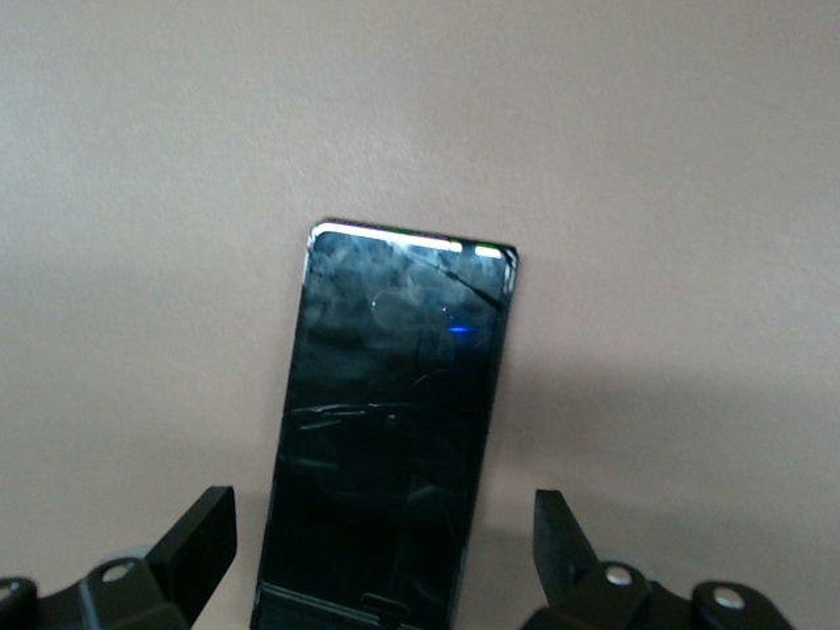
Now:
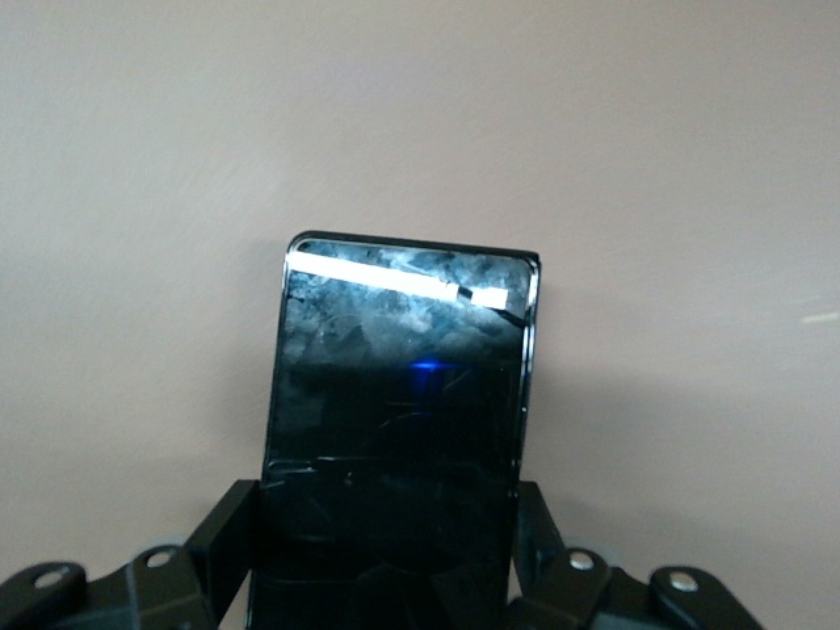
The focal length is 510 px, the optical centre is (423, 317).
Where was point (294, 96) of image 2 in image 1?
[424, 49]
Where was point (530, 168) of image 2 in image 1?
[657, 104]
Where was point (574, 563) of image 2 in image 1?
on the gripper
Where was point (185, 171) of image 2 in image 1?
[326, 125]
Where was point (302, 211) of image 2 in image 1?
[434, 158]
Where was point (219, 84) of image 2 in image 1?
[355, 43]
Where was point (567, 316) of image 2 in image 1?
[696, 250]
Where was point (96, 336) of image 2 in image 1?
[252, 280]
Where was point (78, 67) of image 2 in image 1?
[231, 38]
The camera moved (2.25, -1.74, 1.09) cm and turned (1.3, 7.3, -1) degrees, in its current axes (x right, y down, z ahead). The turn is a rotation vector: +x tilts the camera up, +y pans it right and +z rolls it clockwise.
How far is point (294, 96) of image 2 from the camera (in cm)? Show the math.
Match in image 1: (424, 49)
Lens distortion: small
Without the rotation = (424, 49) rotated by (-1.3, -7.3, 1) degrees = (364, 61)
Shift in x = 364 − 294 = 70 px
Pixels from centre = 364 − 423 = -59 px
Depth = (focal length × move right − pixels from centre × move ahead) / shift = (510 × 2.25 − (-59) × 1.09) / 70 = (1147.5 − (-64.31)) / 70 = 1211.81 / 70 = 17.3 cm
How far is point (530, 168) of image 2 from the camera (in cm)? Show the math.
Match in image 1: (657, 104)
Lens distortion: small
Without the rotation = (657, 104) rotated by (-1.3, -7.3, 1) degrees = (584, 131)
Shift in x = 584 − 530 = 54 px
Pixels from centre = 584 − 423 = 161 px
Depth = (focal length × move right − pixels from centre × move ahead) / shift = (510 × 2.25 − 161 × 1.09) / 54 = (1147.5 − 175.49) / 54 = 972.01 / 54 = 18.0 cm
